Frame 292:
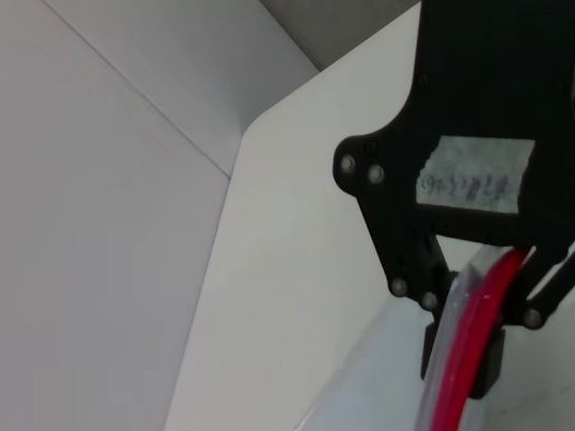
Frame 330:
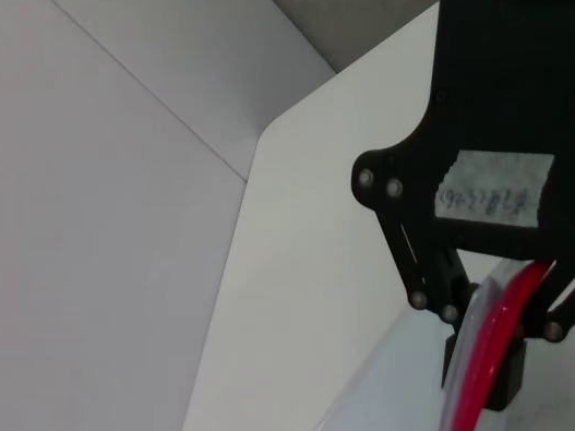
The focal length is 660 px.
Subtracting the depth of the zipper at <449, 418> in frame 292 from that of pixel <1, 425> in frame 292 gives 23 centimeters.
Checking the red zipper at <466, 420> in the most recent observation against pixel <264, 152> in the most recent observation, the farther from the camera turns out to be pixel <264, 152> in the most recent observation.
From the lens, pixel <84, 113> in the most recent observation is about 52 centimeters away.
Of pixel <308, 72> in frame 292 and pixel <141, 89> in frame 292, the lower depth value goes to pixel <141, 89> in frame 292.
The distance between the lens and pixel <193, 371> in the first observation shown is 49 centimeters.
